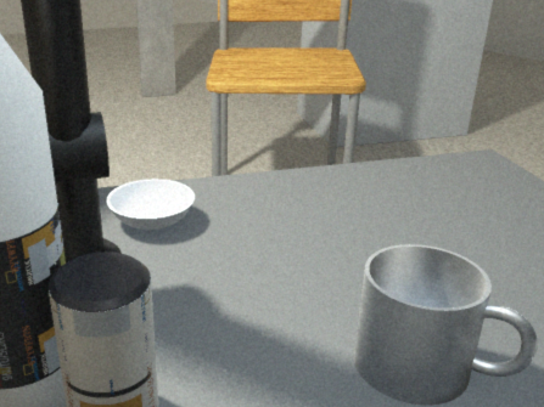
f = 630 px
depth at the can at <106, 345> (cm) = 38
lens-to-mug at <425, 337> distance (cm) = 45
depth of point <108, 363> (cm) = 39
